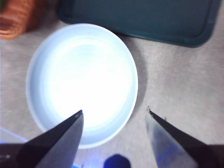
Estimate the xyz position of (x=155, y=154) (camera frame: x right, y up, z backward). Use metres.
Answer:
(0.028, -0.050, -0.112)

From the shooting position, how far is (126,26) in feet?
0.866

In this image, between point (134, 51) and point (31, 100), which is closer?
point (134, 51)

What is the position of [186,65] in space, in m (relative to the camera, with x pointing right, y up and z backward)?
(0.108, 0.027, -0.239)

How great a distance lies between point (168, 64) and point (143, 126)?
106 millimetres

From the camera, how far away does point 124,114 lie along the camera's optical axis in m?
0.259

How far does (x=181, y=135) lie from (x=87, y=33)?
0.236 metres

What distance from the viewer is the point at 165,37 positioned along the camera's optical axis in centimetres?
24.4

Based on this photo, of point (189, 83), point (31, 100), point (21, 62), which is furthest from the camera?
point (21, 62)

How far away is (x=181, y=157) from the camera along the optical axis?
78 millimetres

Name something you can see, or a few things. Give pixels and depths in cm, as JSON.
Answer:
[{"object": "blue plate", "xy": [82, 84], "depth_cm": 28.3}]

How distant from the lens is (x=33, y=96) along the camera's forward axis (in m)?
0.288

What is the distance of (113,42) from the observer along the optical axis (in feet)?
0.869

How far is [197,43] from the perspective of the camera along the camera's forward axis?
9.07 inches

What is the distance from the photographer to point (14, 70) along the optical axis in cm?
32.8

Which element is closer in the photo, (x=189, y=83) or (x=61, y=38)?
(x=189, y=83)

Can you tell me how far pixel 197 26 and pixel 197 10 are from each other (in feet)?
0.082

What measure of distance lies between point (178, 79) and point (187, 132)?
0.081 meters
